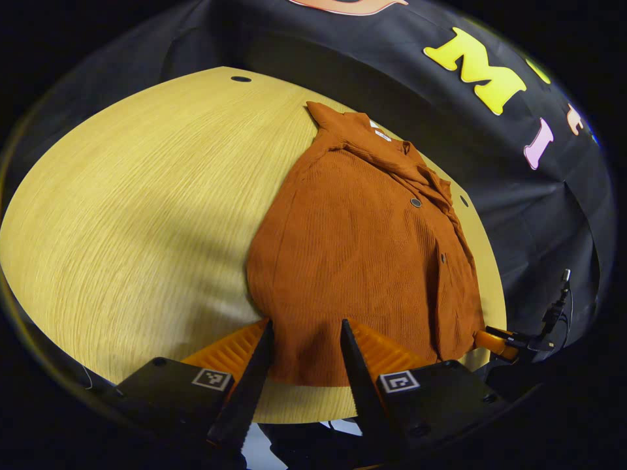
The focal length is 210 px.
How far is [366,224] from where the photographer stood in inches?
9.19

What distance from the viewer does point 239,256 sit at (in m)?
0.152

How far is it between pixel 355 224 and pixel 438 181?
1.324 feet

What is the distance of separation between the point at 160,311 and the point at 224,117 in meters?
0.280

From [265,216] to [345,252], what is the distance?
0.276 feet

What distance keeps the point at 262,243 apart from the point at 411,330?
0.177m

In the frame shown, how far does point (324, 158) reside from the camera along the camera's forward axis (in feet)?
0.885

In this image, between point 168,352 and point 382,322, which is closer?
point 168,352

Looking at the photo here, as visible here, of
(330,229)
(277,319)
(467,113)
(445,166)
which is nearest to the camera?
(277,319)

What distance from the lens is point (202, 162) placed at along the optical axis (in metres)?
0.177

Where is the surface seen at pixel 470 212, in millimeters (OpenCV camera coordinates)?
(593, -100, 625)

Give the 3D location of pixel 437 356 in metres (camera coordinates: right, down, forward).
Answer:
(0.146, 0.161, 0.173)

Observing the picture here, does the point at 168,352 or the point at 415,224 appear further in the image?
the point at 415,224

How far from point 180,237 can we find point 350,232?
0.160 m

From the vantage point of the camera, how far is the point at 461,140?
525 millimetres

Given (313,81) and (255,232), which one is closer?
(255,232)

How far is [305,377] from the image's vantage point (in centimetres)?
11.9

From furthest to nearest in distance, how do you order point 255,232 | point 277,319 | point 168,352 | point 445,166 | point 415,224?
point 445,166 > point 415,224 > point 255,232 > point 277,319 > point 168,352

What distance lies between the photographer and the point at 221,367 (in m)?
0.073

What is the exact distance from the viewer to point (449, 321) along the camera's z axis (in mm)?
203

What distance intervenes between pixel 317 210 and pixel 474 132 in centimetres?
71.3

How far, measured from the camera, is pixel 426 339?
181mm

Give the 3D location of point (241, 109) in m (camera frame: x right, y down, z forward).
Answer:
(-0.115, -0.230, 0.266)
